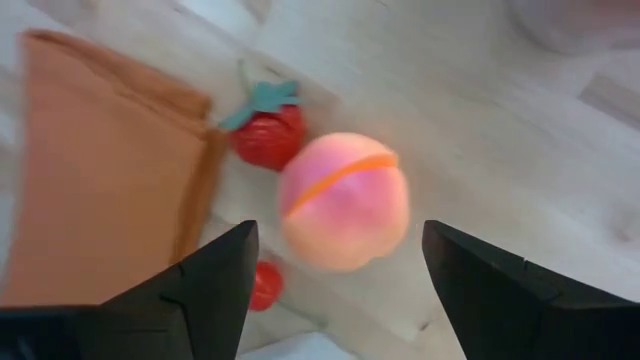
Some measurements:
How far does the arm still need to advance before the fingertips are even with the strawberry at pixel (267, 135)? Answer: About 1.2 inches.
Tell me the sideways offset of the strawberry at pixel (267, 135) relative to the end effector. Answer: Something like 1.2 inches left.
